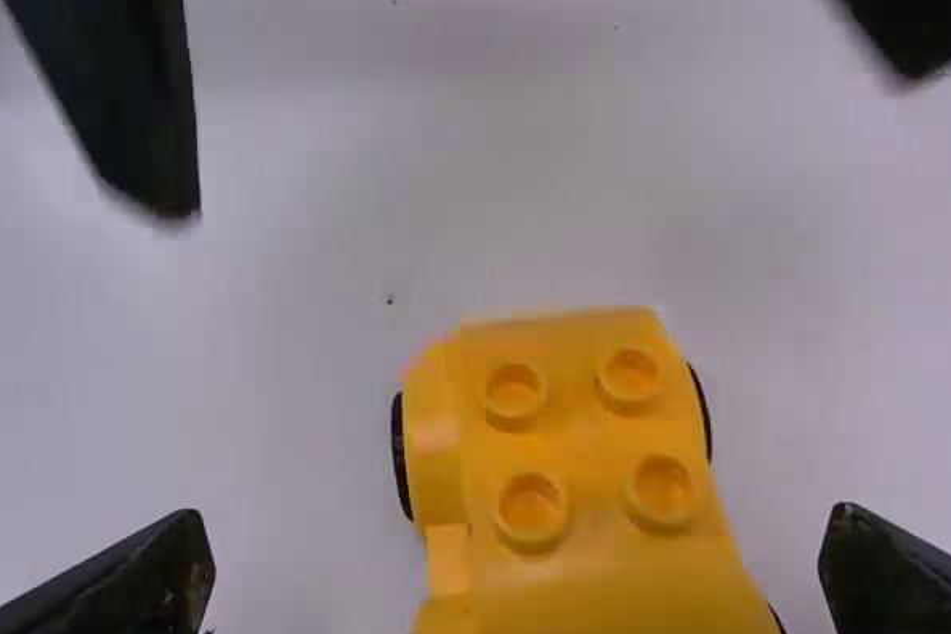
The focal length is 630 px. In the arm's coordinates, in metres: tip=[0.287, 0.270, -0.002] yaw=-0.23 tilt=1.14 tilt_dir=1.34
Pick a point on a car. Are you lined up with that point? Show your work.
Car: pixel (616, 626)
Spot straight below the gripper: (518, 543)
Offset right in the image ≈ 0.012 m
Offset up in the image ≈ -0.016 m
Image right, in the arm's axes = (cos(yaw), sin(yaw)) = (cos(-0.23), sin(-0.23)) = (0.974, -0.228)
Image up, in the arm's axes = (-sin(yaw), cos(yaw)) = (0.228, 0.974)
Move = offset right × image right + offset up × image up = 0.012 × (0.974, -0.228) + (-0.016) × (0.228, 0.974) = (0.008, -0.018) m
Goal = tip + move = (0.287, 0.270) + (0.008, -0.018) = (0.295, 0.252) m
Length of the move = √(0.008² + (-0.018)²) = 0.01970 m
Lined up (within 0.02 m)? 0.01970 < 0.02, so yes
